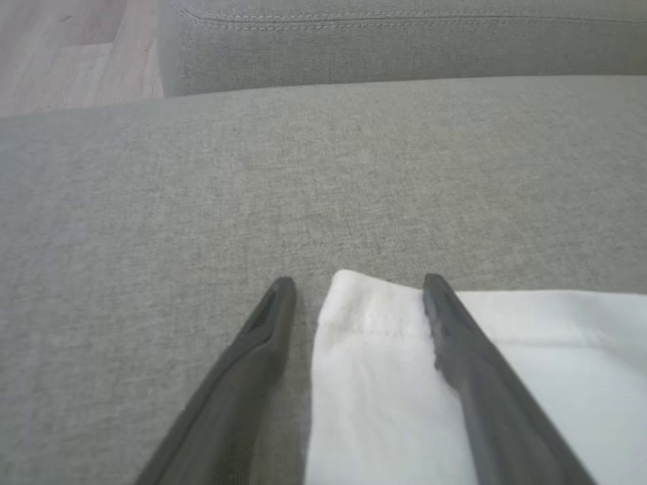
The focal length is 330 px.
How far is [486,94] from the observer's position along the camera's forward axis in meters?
0.174

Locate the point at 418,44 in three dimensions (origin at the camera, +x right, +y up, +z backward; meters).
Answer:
(0.084, 0.177, -0.289)

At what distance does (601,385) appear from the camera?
0.076 metres

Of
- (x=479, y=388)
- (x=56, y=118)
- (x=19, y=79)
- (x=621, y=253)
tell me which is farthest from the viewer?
(x=19, y=79)

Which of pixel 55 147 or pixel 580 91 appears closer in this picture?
pixel 55 147

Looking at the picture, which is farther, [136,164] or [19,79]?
[19,79]

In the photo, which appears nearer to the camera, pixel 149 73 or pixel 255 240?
pixel 255 240

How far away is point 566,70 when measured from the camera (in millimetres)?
317

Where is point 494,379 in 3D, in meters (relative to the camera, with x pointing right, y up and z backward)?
(0.035, -0.028, -0.063)

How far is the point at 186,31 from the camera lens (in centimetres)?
29.0

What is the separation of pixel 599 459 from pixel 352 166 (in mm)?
118

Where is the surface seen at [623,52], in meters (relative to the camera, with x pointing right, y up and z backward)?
(0.323, 0.207, -0.318)

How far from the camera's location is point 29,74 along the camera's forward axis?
79.3 centimetres

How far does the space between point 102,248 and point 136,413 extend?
0.190 feet

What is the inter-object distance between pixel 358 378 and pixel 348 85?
0.165 metres

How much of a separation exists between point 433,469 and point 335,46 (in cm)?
30.7

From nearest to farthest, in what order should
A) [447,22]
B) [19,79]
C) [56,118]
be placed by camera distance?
[56,118] → [447,22] → [19,79]

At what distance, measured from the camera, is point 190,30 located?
0.944 ft

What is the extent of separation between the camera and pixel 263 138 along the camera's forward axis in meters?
0.147

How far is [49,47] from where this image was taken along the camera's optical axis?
0.850m

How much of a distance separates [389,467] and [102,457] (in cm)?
7.0

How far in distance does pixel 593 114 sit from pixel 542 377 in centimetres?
14.8

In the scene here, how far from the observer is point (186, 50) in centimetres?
29.6
